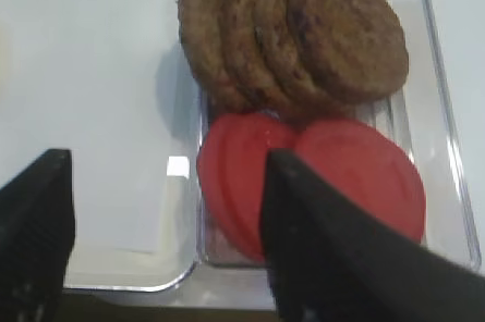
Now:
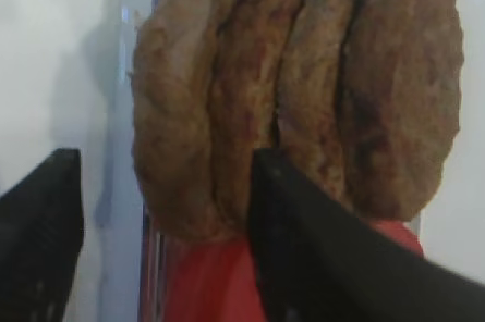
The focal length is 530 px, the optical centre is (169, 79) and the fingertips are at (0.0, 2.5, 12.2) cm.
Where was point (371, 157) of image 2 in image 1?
[306, 36]
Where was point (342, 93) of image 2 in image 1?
[288, 11]
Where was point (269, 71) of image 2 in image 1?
[246, 4]
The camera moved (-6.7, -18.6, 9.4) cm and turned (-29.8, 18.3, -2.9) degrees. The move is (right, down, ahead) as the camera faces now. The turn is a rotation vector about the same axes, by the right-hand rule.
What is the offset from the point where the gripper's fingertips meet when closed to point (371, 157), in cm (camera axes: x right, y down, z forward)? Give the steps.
Same point in image 1: (306, 36)
Lens distortion: small
Corrected for the turn = (306, 36) rotated by (29.8, -18.3, 2.9) degrees = (150, -275)
Shift in y = -275 - 157 = -432 px
Pixels from centre = -275 - 79 = -354 px
Depth = (focal length * move down - pixels from centre * move ahead) / shift = (530 * (-18.6) - (-354) * 9.4) / (-432) = (-9858 - (-3327.6)) / (-432) = -6530.4 / (-432) = 15.1 cm
Right of the camera = (x - centre x) * depth / focal length = (371 - 169) * 15.1 / 530 = 5.8 cm
Down from the camera = (y - centre y) * depth / focal length = (157 - 79) * 15.1 / 530 = 2.2 cm
Offset = (right, down, depth) - fingertips = (5.8, 2.2, 15.1) - (0.0, 2.5, 12.2) = (5.8, -0.3, 2.9) cm
If I closed now, would that point be between the fingertips? no
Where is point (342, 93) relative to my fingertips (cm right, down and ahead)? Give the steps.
Same point in image 1: (288, 11)
Lens distortion: small
Corrected for the turn = (288, 11) rotated by (29.8, -18.3, 2.9) degrees = (132, -314)
Shift in y = -314 - 93 = -407 px
Pixels from centre = -314 - 79 = -393 px
Depth = (focal length * move down - pixels from centre * move ahead) / shift = (530 * (-18.6) - (-393) * 9.4) / (-407) = (-9858 - (-3694.2)) / (-407) = -6163.8 / (-407) = 15.1 cm
Right of the camera = (x - centre x) * depth / focal length = (342 - 169) * 15.1 / 530 = 4.9 cm
Down from the camera = (y - centre y) * depth / focal length = (93 - 79) * 15.1 / 530 = 0.4 cm
Offset = (right, down, depth) - fingertips = (4.9, 0.4, 15.1) - (0.0, 2.5, 12.2) = (4.9, -2.1, 2.9) cm
If I closed now, would that point be between the fingertips? no
